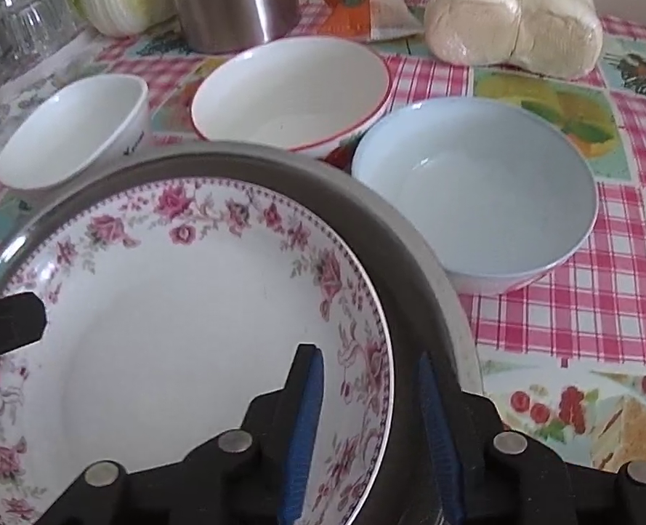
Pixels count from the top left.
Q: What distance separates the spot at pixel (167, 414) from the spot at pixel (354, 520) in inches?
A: 3.6 inches
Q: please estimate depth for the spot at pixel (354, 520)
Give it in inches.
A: 4.7 inches
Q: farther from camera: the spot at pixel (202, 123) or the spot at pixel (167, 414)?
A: the spot at pixel (202, 123)
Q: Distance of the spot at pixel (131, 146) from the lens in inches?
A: 9.9 inches
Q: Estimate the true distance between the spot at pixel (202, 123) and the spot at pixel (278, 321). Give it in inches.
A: 4.8 inches
